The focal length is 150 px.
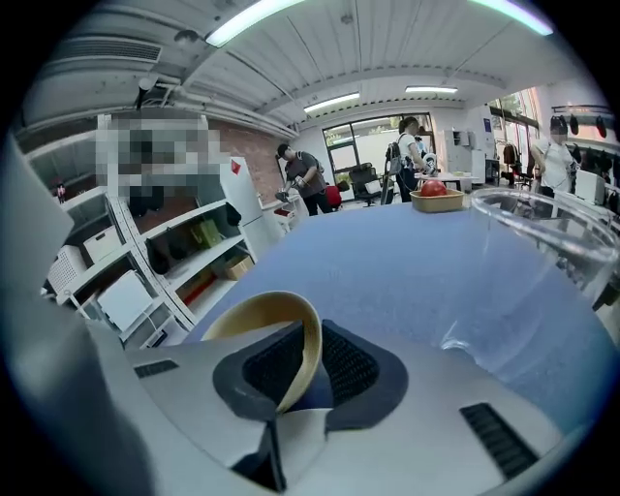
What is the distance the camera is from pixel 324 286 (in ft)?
0.730

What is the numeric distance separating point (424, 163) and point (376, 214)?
164.3 centimetres

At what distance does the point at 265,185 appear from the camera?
3009 mm

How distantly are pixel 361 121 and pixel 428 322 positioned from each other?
551.1cm

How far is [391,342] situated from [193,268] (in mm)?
1423

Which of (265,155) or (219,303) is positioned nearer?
(219,303)

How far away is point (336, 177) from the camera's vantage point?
186.15 inches

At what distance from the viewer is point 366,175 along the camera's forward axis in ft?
9.705

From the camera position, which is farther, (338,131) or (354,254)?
(338,131)

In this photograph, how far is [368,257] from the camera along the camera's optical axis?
259 mm

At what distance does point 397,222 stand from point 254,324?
0.398 metres

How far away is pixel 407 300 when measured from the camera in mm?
155

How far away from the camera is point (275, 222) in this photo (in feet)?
7.914

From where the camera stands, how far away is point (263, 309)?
14.0 centimetres

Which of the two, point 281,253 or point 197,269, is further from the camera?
point 197,269

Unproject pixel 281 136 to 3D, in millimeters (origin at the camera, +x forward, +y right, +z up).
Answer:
(3587, -906, 3297)

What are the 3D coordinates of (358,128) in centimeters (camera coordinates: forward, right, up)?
(372.2, 145.9, 381.5)
